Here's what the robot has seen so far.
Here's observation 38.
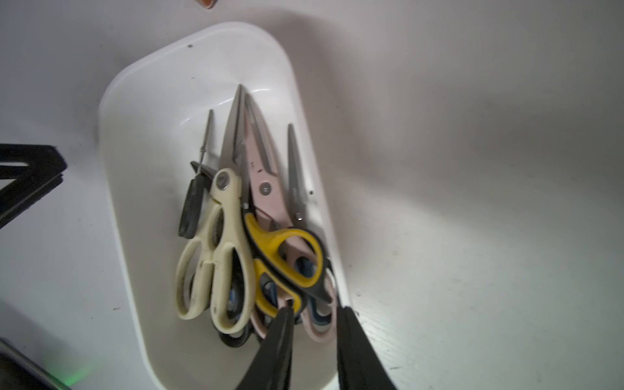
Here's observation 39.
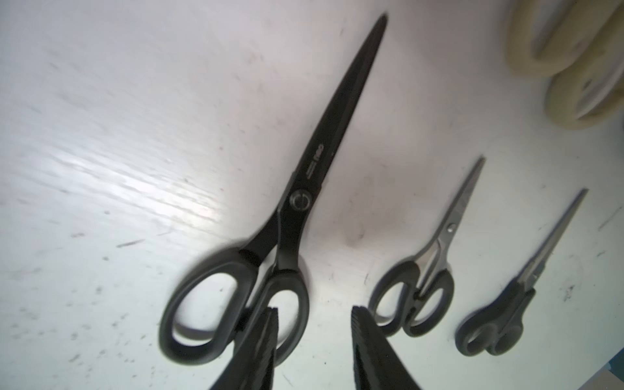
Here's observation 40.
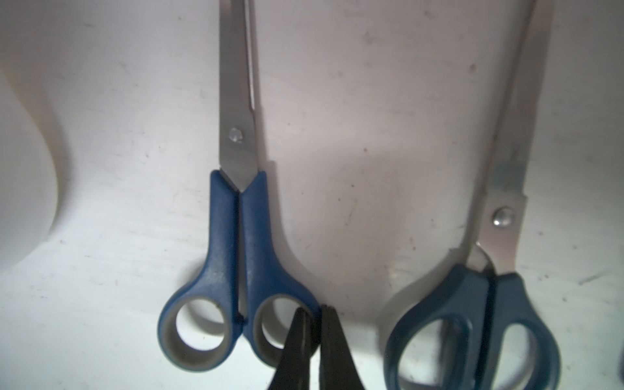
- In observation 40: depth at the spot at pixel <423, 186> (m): 0.083
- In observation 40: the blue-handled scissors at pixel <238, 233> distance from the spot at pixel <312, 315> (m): 0.043
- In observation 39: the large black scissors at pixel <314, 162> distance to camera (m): 0.093
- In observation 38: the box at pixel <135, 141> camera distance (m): 0.202
